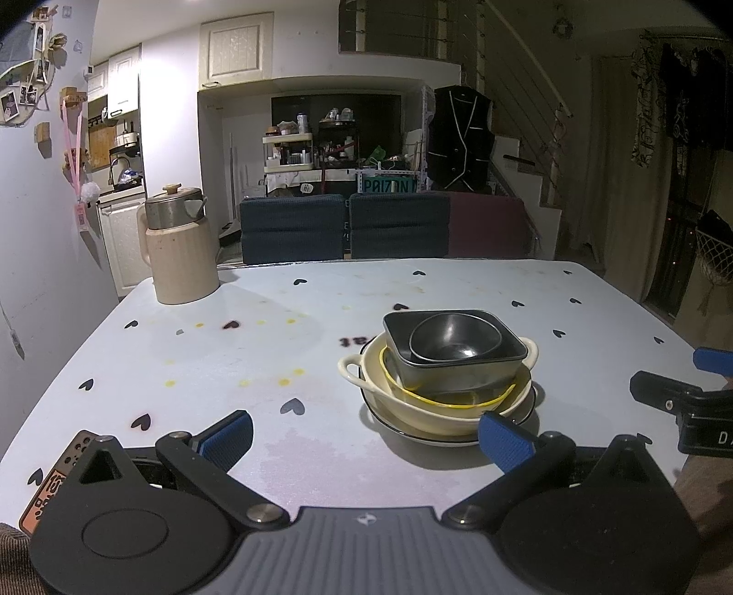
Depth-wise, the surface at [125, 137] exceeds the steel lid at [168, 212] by 101 centimeters.
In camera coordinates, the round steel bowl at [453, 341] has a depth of 34 centimeters.
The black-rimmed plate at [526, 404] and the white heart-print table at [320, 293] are 39 centimeters apart.
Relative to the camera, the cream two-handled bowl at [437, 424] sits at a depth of 27 centimeters.
